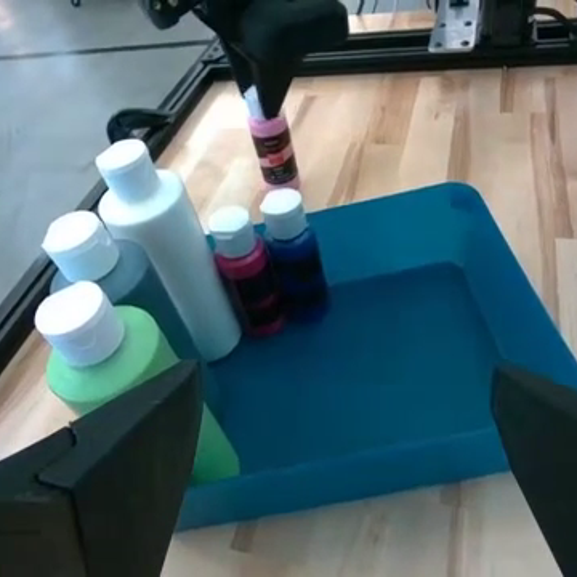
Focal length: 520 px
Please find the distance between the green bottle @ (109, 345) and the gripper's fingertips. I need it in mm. 128mm
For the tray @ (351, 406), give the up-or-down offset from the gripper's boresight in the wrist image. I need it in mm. 126mm down
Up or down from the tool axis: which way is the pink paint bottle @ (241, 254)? Down
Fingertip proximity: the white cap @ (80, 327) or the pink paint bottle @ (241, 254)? The white cap
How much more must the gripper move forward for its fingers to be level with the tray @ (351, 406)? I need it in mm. 192mm
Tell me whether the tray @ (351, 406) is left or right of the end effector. Right
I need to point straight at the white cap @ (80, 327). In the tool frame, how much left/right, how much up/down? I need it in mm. 92mm left; 22mm down
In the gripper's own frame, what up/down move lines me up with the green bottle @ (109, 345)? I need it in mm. 34mm down
